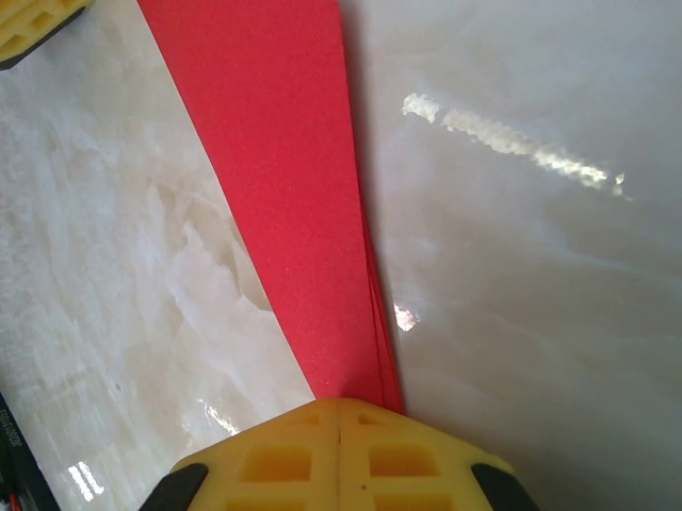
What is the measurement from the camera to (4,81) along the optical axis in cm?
19.9

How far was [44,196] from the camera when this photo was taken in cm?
19.3

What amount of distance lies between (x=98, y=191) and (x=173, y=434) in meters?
0.09

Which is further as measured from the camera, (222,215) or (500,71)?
(222,215)

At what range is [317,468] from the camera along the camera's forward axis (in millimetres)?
63

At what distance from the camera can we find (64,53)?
0.492ft

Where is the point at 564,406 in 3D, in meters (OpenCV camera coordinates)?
(0.033, 0.022, 0.062)

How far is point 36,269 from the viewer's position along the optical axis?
0.728 feet

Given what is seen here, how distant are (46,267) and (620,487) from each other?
0.24 m

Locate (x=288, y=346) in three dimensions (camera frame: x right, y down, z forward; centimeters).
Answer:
(-1.3, 2.1, 10.0)

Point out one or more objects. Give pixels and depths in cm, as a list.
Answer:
- plane [277, 160]: 8.5 cm

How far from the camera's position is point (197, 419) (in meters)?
0.14

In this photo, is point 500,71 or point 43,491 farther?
point 43,491

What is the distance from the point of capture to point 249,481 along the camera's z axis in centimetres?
6.1

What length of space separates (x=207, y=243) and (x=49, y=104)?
115 millimetres

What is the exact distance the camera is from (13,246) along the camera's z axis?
243mm

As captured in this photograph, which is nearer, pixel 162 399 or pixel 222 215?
pixel 222 215

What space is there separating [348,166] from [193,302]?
7.3cm
